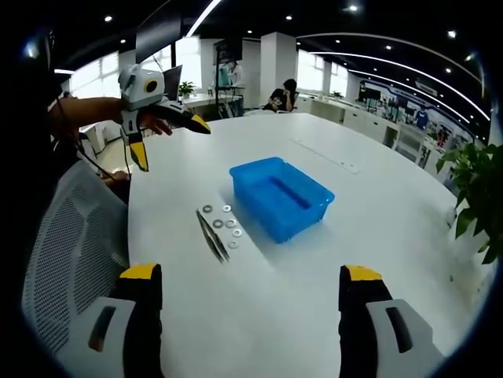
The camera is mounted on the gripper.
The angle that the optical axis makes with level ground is 37°.
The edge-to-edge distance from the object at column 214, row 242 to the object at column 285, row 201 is 2.6in.
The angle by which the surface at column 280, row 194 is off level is 1°.
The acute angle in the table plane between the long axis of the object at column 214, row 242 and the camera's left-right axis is 58°.
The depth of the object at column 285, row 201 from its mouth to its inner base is 2.0in.
